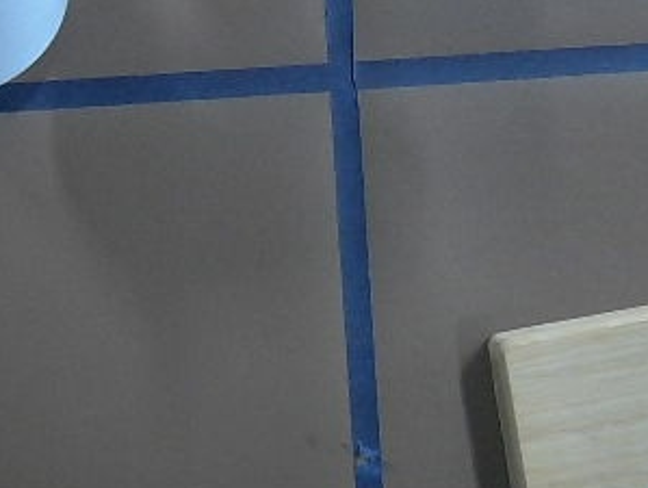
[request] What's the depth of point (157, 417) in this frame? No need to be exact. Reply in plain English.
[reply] The range from the camera to point (157, 417) is 35cm.
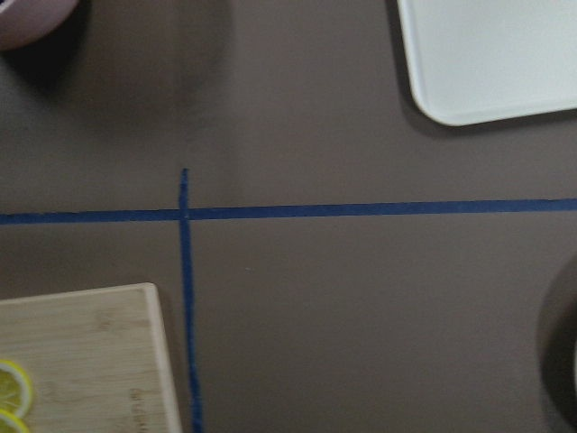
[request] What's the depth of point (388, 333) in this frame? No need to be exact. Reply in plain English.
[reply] The range from the camera to point (388, 333) is 37cm.
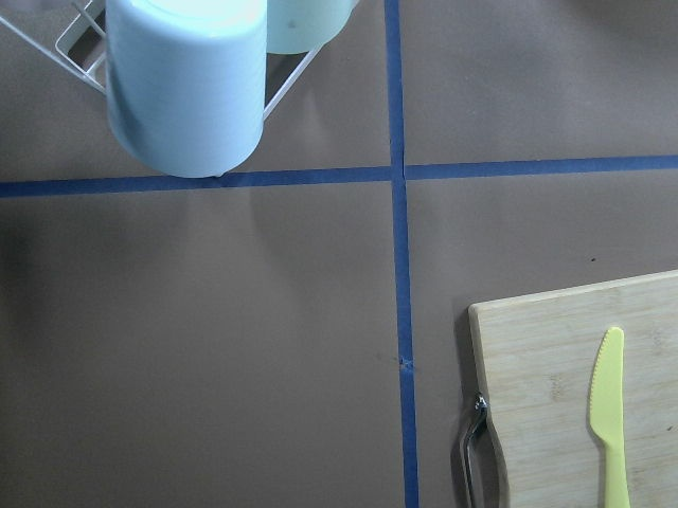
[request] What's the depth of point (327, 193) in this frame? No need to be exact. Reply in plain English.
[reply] The range from the camera to point (327, 193) is 34cm.
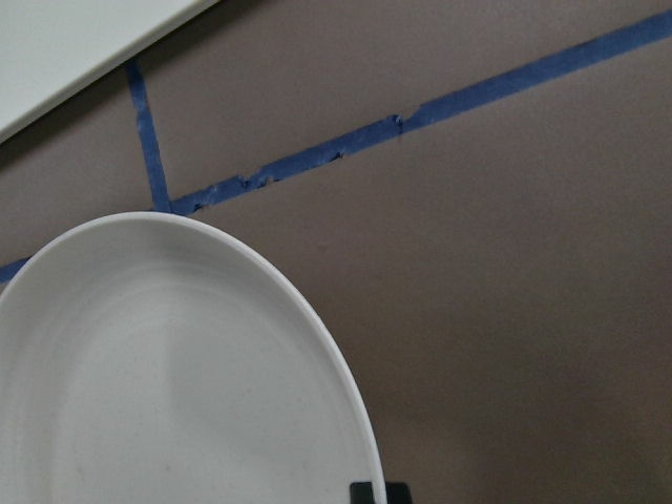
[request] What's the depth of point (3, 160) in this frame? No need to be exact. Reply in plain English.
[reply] The range from the camera to point (3, 160) is 29cm.
